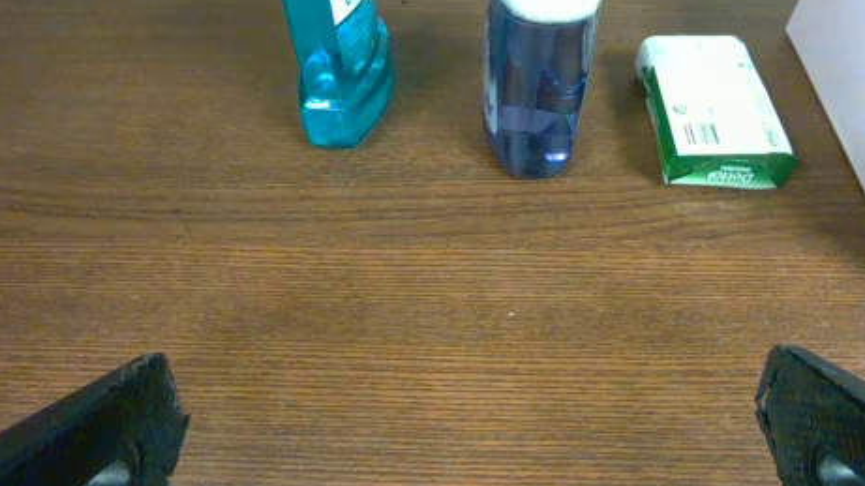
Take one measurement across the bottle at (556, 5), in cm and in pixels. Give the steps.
True size ~ 4.2 cm
Endpoints: (490, 4), (599, 7)
Size in the image = sqrt((599 - 490)**2 + (7 - 4)**2) = 109 px
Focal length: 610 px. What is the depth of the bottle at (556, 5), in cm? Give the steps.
Depth = focal length * true size / size in the image = 610 * 4.2 / 109 = 23.5 cm
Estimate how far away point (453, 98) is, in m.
0.328
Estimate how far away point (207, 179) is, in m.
0.288
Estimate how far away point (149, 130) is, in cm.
30.9
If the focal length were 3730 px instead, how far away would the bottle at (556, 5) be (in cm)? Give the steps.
Depth = focal length * true size / size in the image = 3730 * 4.2 / 109 = 143.7 cm
